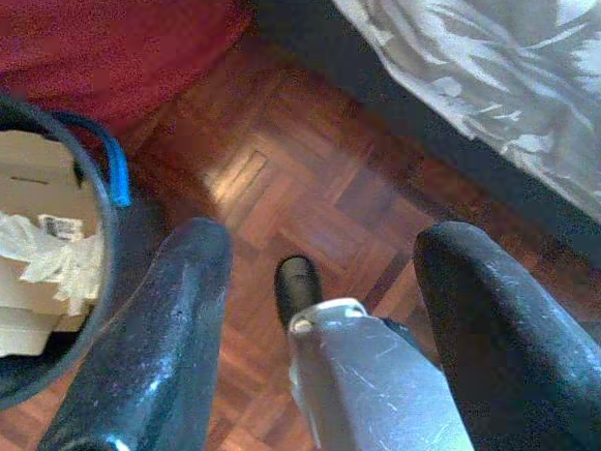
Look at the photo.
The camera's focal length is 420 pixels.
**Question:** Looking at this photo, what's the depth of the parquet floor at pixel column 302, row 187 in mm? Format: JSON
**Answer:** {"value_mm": 642}

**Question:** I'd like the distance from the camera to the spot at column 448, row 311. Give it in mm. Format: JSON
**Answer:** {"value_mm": 89}

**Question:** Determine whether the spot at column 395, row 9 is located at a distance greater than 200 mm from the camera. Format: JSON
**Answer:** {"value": true}

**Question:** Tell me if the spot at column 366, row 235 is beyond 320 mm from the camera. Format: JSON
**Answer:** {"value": true}

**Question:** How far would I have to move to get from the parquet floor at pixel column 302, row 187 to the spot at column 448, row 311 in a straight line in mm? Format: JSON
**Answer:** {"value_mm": 559}

